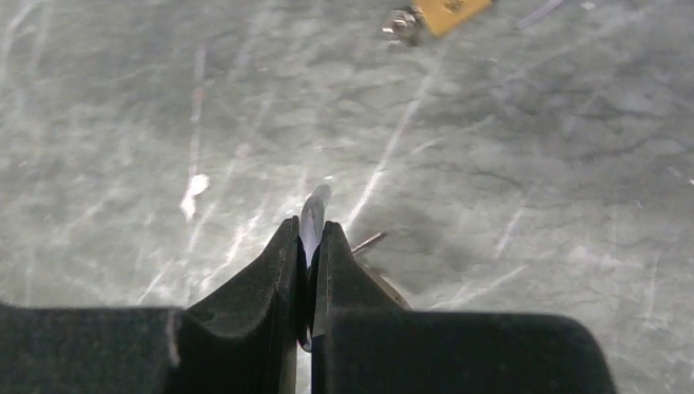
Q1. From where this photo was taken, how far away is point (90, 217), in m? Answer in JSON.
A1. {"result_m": 0.322}

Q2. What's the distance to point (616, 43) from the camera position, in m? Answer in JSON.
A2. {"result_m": 0.216}

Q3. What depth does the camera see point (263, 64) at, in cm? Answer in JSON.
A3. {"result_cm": 26.7}

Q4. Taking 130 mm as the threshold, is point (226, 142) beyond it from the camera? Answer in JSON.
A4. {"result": true}

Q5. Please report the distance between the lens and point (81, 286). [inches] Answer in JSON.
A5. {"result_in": 13.2}

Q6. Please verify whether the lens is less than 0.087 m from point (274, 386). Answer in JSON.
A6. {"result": true}

